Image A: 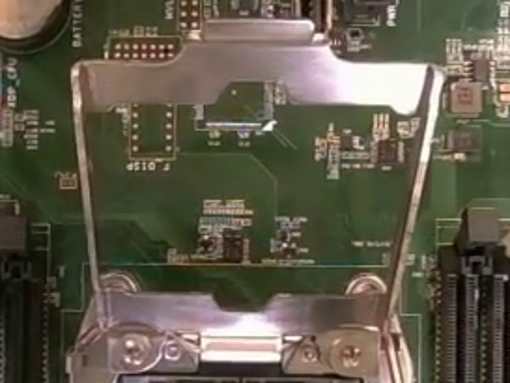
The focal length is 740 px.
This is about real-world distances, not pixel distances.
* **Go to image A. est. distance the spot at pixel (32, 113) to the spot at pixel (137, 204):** 3.2 centimetres.
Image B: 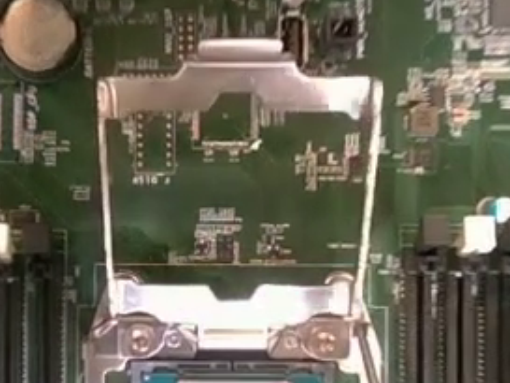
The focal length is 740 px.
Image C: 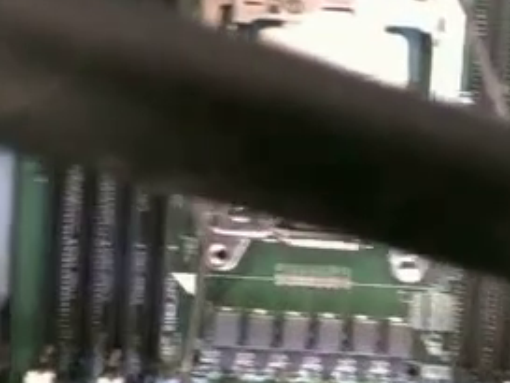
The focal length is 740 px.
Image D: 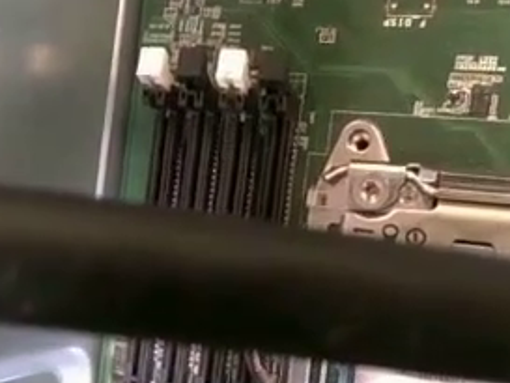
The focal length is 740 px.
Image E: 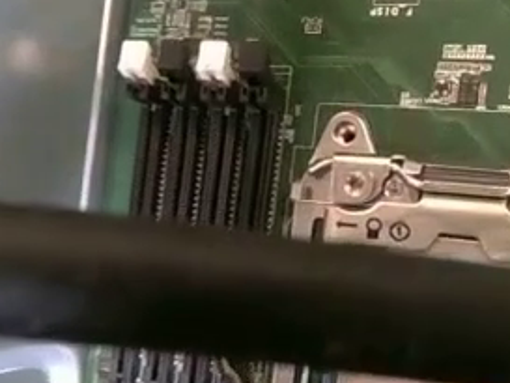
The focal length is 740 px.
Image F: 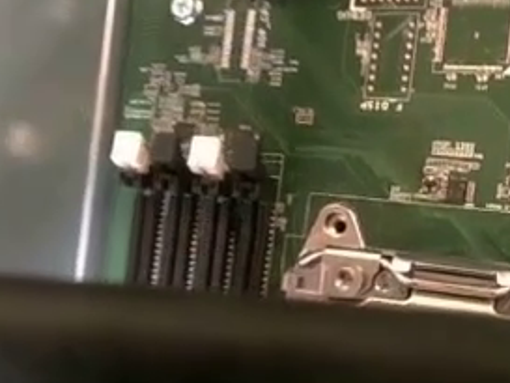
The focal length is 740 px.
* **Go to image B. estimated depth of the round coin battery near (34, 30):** 18.8 centimetres.
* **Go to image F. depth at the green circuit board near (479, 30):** 17.4 centimetres.
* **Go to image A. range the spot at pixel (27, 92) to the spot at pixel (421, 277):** 9.8 centimetres.
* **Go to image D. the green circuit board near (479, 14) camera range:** 17.9 centimetres.
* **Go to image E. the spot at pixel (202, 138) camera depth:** 18.8 centimetres.
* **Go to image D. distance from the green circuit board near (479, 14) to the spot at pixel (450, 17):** 0.6 centimetres.
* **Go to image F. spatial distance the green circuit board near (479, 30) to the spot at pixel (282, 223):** 6.2 centimetres.
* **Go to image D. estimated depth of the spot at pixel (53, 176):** 17.2 centimetres.
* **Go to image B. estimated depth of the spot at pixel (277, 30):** 19.7 centimetres.
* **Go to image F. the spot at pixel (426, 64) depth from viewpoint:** 17.7 centimetres.
